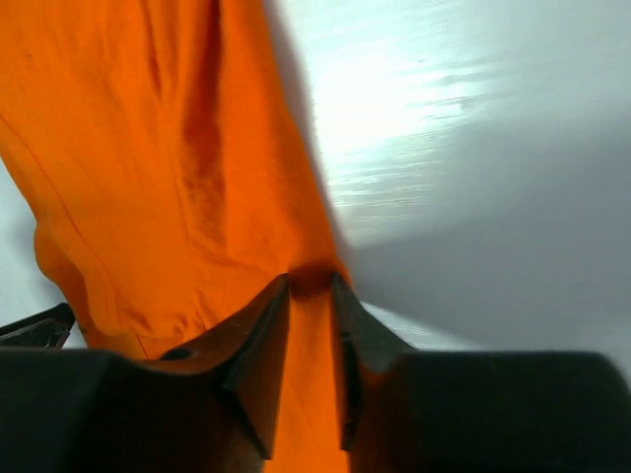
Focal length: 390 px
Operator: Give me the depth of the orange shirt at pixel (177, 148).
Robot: Approximately 14.9 cm.
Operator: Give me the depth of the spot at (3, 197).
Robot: Approximately 26.6 cm.
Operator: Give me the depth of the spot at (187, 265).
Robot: Approximately 18.0 cm.
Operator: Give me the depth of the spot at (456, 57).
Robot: Approximately 9.9 cm.
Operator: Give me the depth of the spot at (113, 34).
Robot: Approximately 14.5 cm.
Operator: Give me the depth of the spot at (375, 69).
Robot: Approximately 11.0 cm.
